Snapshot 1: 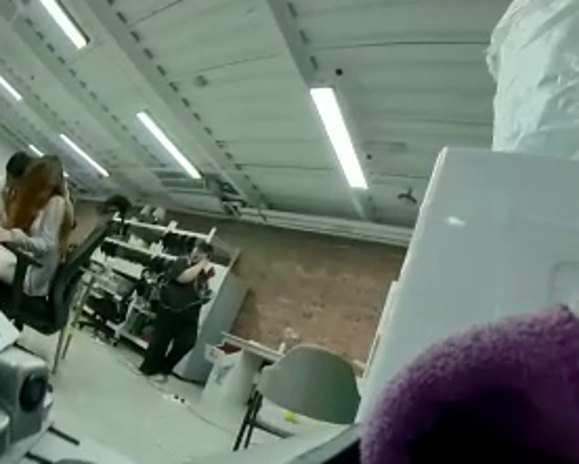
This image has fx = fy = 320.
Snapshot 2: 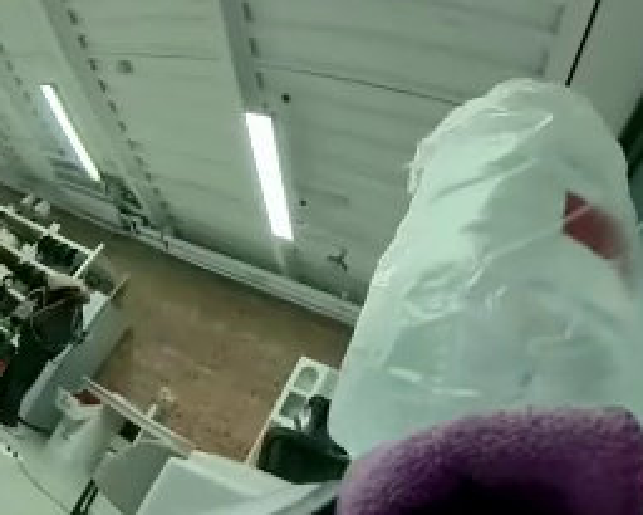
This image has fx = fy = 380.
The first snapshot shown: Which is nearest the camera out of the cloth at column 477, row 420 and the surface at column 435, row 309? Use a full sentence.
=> The cloth at column 477, row 420 and the surface at column 435, row 309 differ in depth, and the closer of them is the cloth at column 477, row 420.
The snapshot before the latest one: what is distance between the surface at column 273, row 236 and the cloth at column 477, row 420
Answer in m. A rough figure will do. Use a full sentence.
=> The 3D distance between the surface at column 273, row 236 and the cloth at column 477, row 420 comes to 4.6 meters.
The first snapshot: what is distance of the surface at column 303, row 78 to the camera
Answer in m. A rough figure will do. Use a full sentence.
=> Along the camera's viewing axis, the surface at column 303, row 78 is 2.5 meters out.
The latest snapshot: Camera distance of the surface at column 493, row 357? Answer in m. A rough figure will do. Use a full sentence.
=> Along the camera's viewing axis, the surface at column 493, row 357 is 0.2 meters out.
